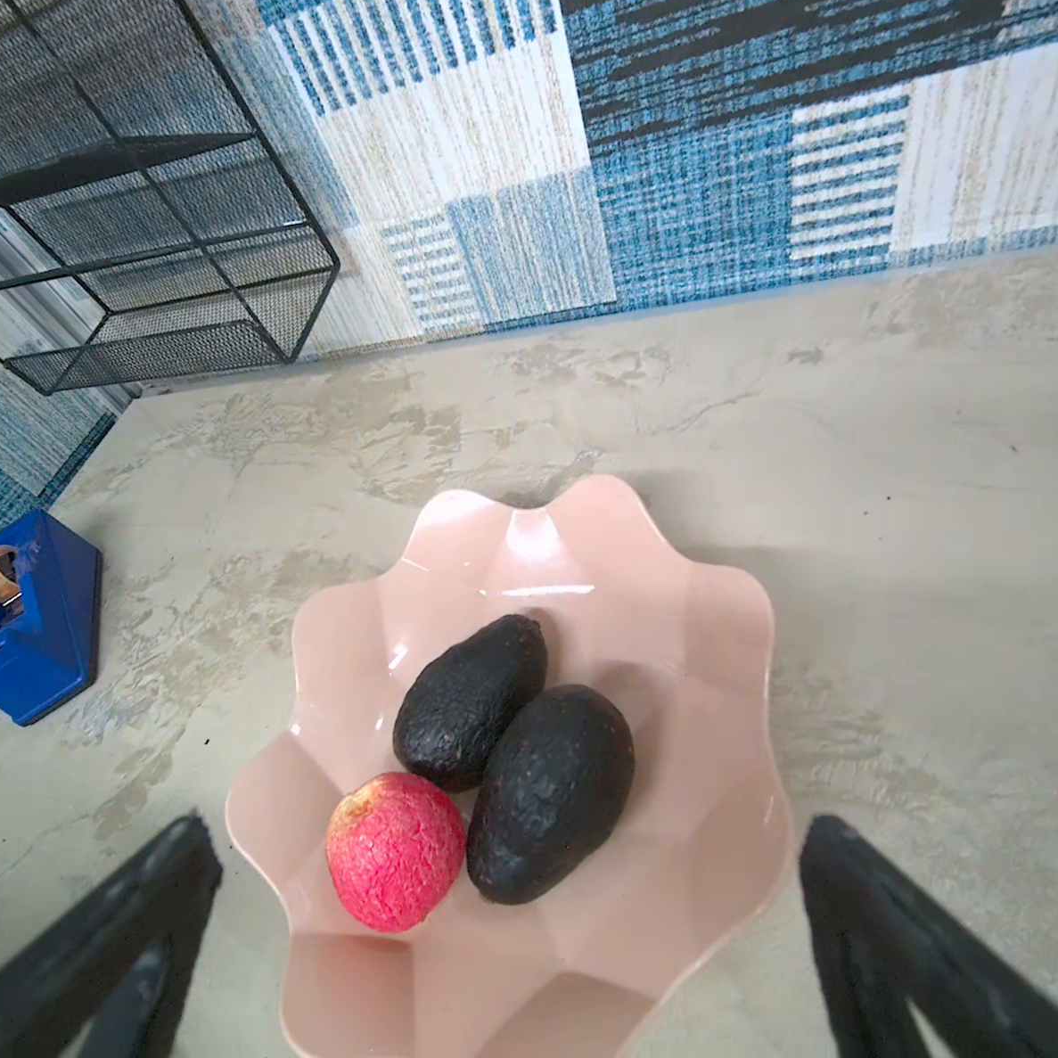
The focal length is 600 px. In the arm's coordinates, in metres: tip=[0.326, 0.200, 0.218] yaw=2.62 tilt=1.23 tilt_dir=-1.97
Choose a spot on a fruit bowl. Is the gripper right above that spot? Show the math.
Fruit bowl: at (544, 978)
Going straight down, the gripper lands at: (652, 988)
Error right in the image ≈ -0.045 m
Error up in the image ≈ 0.008 m
Image right, in the arm's axes = (cos(yaw), sin(yaw)) = (cos(2.62), sin(2.62)) = (-0.867, 0.498)
Image up, in the arm's axes = (-sin(yaw), cos(yaw)) = (-0.498, -0.867)
Move = error right × image right + error up × image up = -0.045 × (-0.867, 0.498) + 0.008 × (-0.498, -0.867) = (0.035, -0.029) m
New position = tip + move = (0.326, 0.200) + (0.035, -0.029) = (0.361, 0.171) m
Length of the move = √(0.035² + (-0.029)²) = 0.045 m
Lined up (within 0.02 m)? 0.045 ≥ 0.02, so no
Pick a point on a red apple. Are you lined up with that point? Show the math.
Red apple: at (395, 829)
Going straight down, the gripper lands at: (652, 988)
Error right in the image ≈ -0.095 m
Error up in the image ≈ 0.054 m
Image right, in the arm's axes = (cos(yaw), sin(yaw)) = (cos(2.62), sin(2.62)) = (-0.867, 0.498)
Image up, in the arm's axes = (-sin(yaw), cos(yaw)) = (-0.498, -0.867)
Move = error right × image right + error up × image up = -0.095 × (-0.867, 0.498) + 0.054 × (-0.498, -0.867) = (0.055, -0.094) m
New position = tip + move = (0.326, 0.200) + (0.055, -0.094) = (0.381, 0.106) m
Length of the move = √(0.055² + (-0.094)²) = 0.109 m
Lined up (within 0.02 m)? 0.109 ≥ 0.02, so no
